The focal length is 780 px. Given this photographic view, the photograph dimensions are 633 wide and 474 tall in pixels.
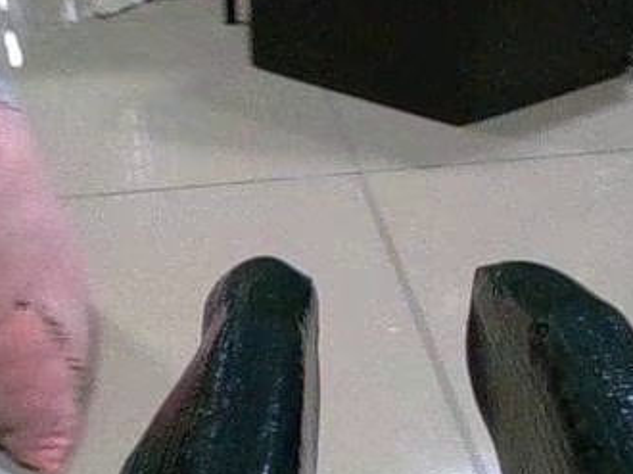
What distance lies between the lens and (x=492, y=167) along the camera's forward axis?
103.8 centimetres

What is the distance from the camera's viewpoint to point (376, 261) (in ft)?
2.967

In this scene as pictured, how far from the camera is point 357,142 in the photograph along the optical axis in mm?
1074

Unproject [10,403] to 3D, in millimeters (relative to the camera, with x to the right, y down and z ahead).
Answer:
(-242, 132, 623)

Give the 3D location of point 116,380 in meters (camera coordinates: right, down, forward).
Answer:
(-0.196, 0.141, 0.769)

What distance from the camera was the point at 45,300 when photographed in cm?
65.7

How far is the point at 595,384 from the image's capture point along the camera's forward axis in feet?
0.213

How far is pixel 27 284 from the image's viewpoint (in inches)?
24.91

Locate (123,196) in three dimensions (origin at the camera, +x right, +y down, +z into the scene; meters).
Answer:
(-0.240, -0.050, 0.978)

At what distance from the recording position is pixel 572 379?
0.218 ft

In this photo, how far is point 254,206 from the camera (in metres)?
0.969

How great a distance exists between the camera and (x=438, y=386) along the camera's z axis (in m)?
0.784
